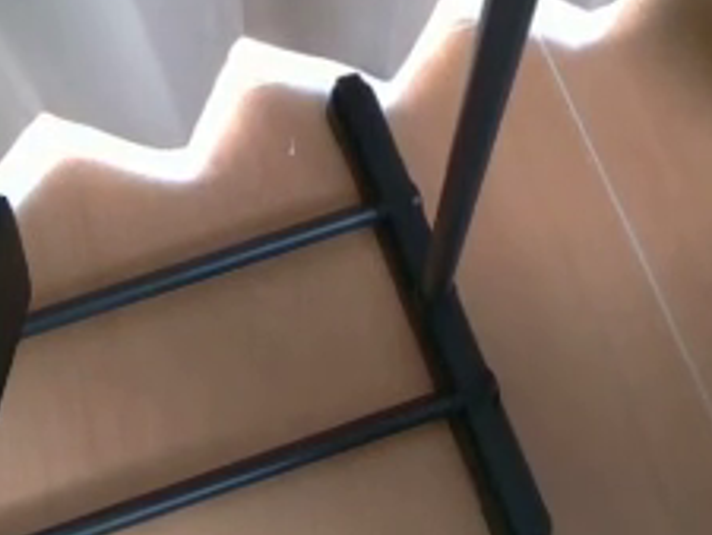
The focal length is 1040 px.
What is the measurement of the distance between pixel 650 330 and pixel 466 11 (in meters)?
0.321

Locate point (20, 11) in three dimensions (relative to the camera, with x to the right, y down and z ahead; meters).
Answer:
(-0.222, -0.170, 0.682)

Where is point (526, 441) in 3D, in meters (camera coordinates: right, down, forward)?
(0.129, 0.132, 0.791)

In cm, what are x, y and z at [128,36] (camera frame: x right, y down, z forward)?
(-15.2, -15.5, 69.1)

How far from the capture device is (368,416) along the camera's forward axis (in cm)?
78.8

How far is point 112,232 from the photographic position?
0.848m

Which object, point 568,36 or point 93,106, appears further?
point 568,36

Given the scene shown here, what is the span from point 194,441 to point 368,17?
0.347 meters

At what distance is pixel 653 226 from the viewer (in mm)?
862

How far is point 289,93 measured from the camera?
89.3 centimetres

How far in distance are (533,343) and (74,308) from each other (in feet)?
1.186

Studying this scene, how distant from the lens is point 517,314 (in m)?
0.830

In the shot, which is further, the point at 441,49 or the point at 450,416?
the point at 441,49

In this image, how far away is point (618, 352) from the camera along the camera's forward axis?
820 millimetres

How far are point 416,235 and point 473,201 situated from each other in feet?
0.683

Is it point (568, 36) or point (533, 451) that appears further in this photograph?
point (568, 36)

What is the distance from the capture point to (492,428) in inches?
30.11

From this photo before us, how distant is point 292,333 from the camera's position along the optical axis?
0.818 m

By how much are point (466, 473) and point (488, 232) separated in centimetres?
20.0

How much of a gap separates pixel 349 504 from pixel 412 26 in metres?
0.385

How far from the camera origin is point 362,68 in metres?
0.863
